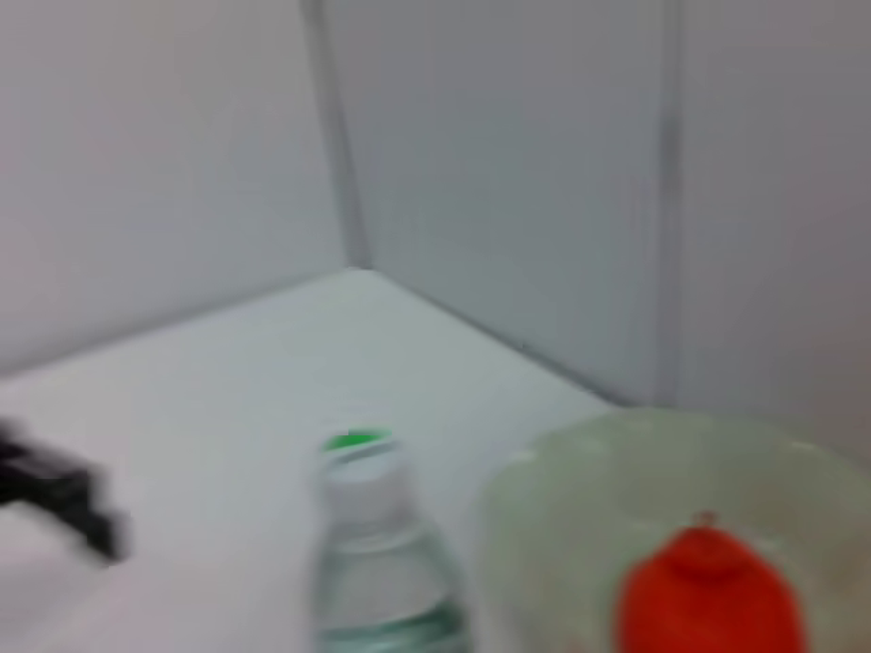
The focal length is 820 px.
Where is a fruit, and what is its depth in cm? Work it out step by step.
Pixel: (705, 597)
Endpoints: (622, 589), (791, 589)
Apparent size = 791 - 622 = 169 px
True size ~ 7.6 cm
Depth = focal length * true size / apparent size = 820 * 7.6 / 169 = 36.9 cm
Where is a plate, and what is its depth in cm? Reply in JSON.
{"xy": [572, 517], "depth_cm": 47.1}
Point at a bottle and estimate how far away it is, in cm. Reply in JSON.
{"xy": [374, 544], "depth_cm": 27.2}
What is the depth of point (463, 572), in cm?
46.5
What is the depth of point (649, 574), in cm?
37.4
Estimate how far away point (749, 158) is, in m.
0.435
